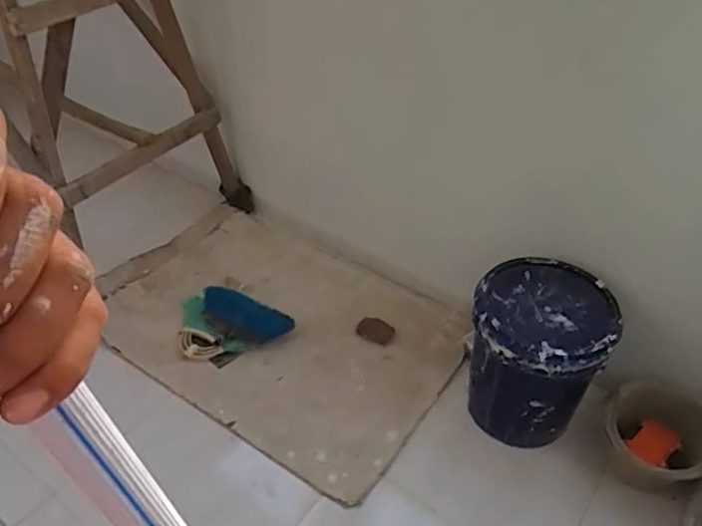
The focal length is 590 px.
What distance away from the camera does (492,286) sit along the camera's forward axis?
1.329m

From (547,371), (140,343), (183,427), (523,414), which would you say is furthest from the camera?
(140,343)

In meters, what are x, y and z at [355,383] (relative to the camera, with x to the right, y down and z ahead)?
(0.012, 0.325, 1.587)

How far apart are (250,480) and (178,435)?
0.222 metres

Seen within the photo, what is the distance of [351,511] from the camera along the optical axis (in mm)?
1325

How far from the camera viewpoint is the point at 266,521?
131.7cm

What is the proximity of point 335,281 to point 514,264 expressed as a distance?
0.653 metres

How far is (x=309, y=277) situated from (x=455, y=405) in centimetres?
65.2

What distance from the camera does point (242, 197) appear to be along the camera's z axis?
2078 millimetres

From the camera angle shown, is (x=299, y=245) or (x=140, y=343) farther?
(x=299, y=245)

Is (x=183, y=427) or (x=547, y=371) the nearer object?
(x=547, y=371)

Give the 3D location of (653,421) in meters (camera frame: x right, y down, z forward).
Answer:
(0.721, 0.379, 1.396)

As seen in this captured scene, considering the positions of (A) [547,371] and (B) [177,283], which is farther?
(B) [177,283]

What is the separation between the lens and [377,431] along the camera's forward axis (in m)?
1.470

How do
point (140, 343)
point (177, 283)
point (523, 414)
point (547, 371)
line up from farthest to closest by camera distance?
1. point (177, 283)
2. point (140, 343)
3. point (523, 414)
4. point (547, 371)

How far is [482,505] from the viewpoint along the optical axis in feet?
4.292

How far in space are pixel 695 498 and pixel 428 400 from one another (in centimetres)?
62.4

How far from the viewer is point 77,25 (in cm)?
143.7

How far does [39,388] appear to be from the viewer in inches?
7.01

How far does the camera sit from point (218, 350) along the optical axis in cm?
162.2

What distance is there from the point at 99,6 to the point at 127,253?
2.882 feet

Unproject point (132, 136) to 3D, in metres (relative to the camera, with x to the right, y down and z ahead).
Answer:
(-0.639, -0.368, 1.711)

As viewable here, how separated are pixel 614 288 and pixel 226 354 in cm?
113.9
